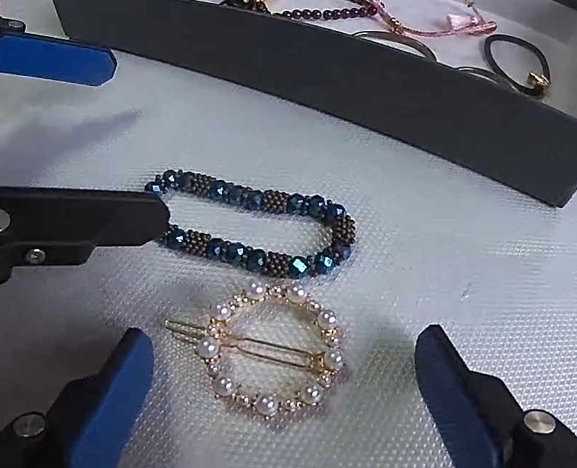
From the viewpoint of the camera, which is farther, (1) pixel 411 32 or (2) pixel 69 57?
(1) pixel 411 32

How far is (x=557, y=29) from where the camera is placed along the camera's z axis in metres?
0.231

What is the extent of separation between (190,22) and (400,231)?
0.130 m

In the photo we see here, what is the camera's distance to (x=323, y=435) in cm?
10.9

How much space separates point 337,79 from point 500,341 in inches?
4.47

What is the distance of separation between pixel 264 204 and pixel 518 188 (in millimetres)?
99

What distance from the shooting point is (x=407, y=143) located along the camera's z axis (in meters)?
0.174

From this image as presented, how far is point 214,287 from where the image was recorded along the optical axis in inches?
5.36

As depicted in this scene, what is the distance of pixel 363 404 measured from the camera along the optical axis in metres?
0.114

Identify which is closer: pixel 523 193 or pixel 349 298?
pixel 349 298

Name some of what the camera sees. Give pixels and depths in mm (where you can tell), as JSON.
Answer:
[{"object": "round pearl hair clip", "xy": [331, 319], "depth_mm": 124}, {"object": "blue beaded bracelet", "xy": [257, 224]}, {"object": "dark grey tray", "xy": [322, 68], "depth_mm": 167}]

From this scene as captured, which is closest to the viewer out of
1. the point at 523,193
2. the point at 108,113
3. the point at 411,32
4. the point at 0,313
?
the point at 0,313

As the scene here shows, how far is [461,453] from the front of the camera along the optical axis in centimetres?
8.0

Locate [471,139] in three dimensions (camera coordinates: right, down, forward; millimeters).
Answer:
(69, -35, 154)

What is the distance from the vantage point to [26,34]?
143 mm

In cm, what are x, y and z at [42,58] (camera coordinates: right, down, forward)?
(-10.1, -7.2, 15.1)

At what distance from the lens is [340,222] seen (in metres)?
0.144

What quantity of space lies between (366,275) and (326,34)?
8.9 centimetres
